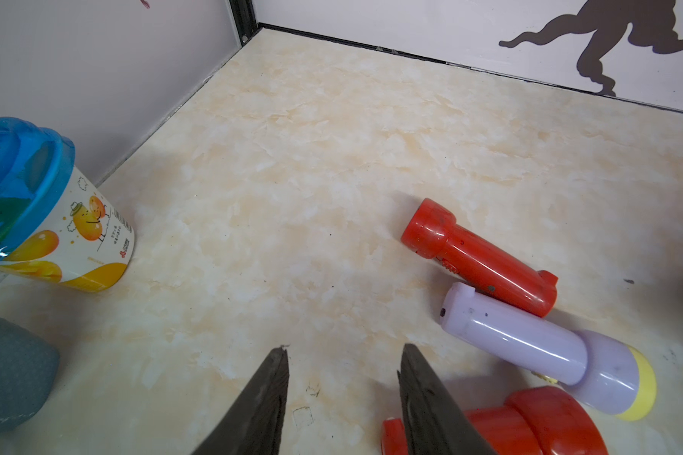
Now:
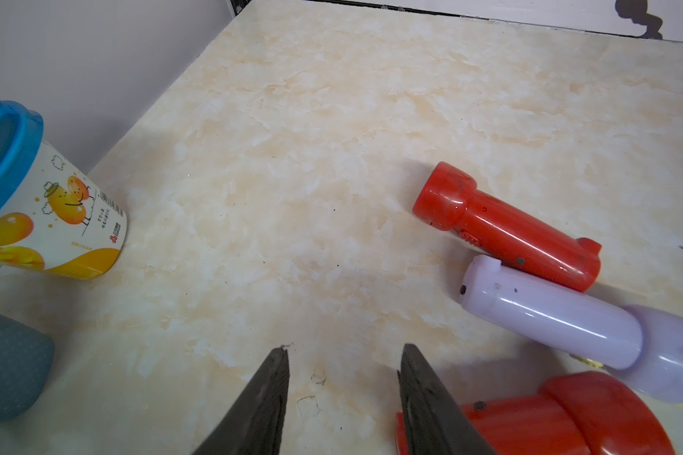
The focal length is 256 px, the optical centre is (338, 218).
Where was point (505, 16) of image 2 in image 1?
[485, 66]
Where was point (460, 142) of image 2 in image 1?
[443, 178]
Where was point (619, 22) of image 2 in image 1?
[580, 79]
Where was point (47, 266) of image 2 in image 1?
[63, 279]
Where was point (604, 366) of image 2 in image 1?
[558, 382]
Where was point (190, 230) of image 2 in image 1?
[196, 248]
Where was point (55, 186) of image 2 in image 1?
[79, 206]
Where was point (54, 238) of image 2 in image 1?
[74, 253]
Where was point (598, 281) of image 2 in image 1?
[556, 308]
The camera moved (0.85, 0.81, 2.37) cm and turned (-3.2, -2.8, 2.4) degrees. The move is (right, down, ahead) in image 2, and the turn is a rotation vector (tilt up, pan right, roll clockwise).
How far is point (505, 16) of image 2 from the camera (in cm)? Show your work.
In image 1: (485, 66)
Lens distortion: small, but non-square pixels can throw off triangulation
Depth by eye ≈ 37.0 cm
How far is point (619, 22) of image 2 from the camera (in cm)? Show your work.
In image 1: (580, 79)
Lens distortion: small, but non-square pixels can throw off triangulation
Depth by eye ≈ 34.7 cm
